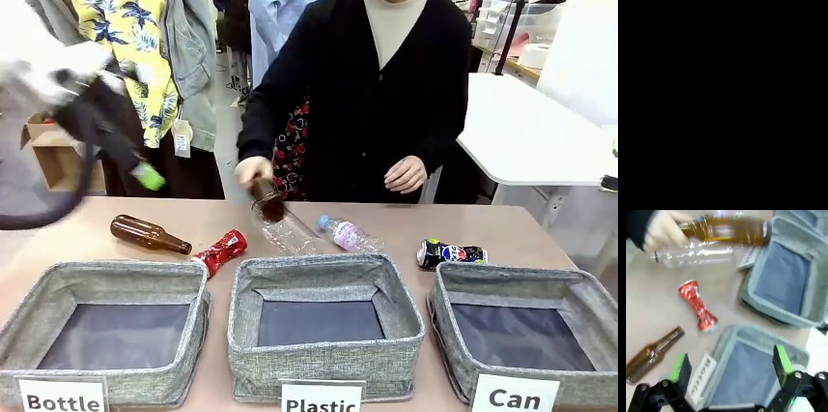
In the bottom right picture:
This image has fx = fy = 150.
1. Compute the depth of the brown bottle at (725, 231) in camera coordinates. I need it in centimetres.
Close to 21.7 centimetres.
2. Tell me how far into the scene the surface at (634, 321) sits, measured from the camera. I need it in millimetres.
Estimated at 346 millimetres.
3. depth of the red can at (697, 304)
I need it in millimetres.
The camera is 341 millimetres from the red can at (697, 304).
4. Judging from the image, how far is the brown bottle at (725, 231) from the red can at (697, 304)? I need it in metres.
I'd say 0.178 metres.
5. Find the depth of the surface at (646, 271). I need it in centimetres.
It's about 37.0 centimetres away.
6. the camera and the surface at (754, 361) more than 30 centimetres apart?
yes
